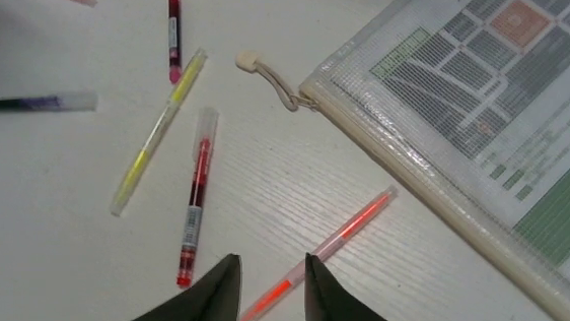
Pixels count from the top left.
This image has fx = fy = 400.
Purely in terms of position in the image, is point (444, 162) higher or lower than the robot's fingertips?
Higher.
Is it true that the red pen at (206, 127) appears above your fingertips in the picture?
Yes.
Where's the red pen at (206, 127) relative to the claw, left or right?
Left.
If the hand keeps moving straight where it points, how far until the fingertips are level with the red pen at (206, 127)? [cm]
About 17 cm.
